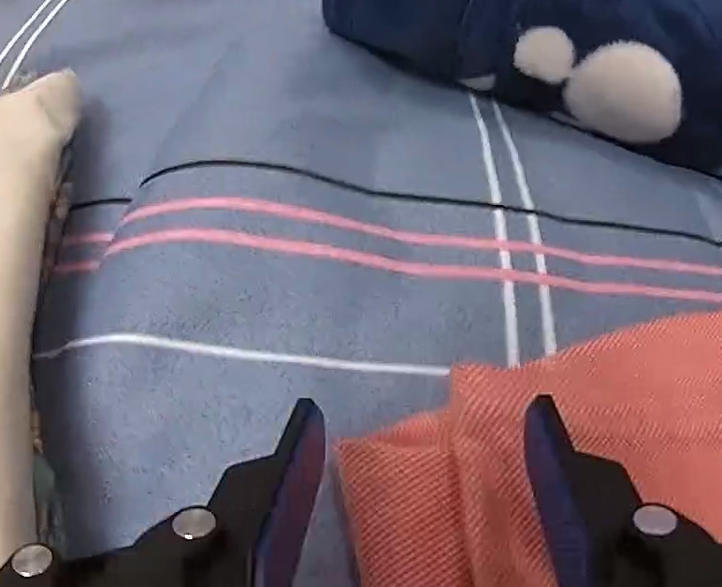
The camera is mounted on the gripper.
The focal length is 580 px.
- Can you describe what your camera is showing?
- I see my two dark gripper fingers over a folded coral cloth on a blue-grey striped fabric, with a navy plush-looking item with pale round patches at the top and a cream-coloured item on the left.
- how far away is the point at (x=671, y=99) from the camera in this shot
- 230mm.
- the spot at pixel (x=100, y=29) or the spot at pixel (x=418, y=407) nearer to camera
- The spot at pixel (x=418, y=407).
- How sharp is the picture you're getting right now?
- Slightly soft and grainy.
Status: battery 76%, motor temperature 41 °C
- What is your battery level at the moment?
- My battery is at 76%.
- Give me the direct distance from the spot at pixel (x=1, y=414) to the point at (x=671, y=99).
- 285mm.
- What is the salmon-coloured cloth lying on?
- It is lying on a blue-grey fabric with striped lines.
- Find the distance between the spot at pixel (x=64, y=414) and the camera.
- 153mm.
